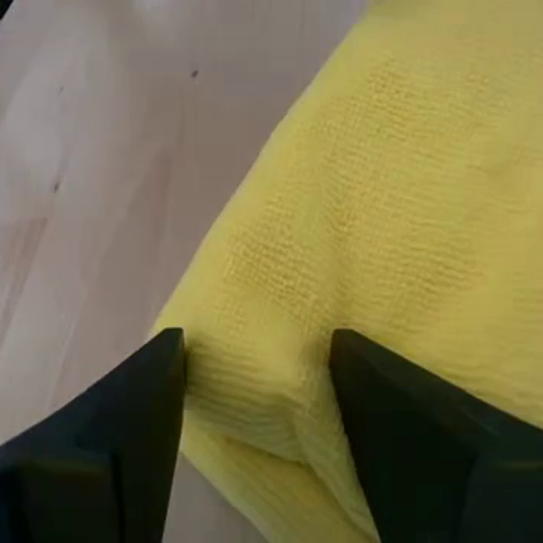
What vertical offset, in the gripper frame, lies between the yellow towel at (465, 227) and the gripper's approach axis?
Up by 24 mm
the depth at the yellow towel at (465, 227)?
122 mm
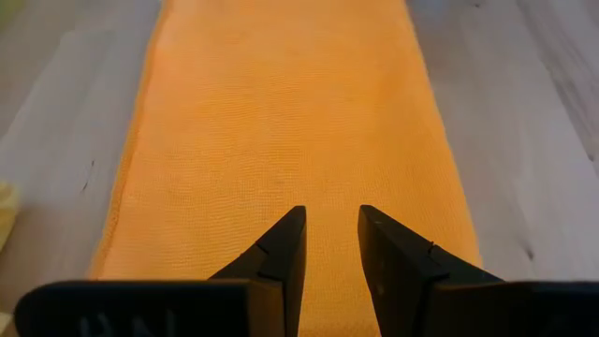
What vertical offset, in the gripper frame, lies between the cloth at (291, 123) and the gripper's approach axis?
Up by 19 mm
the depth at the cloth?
191 mm
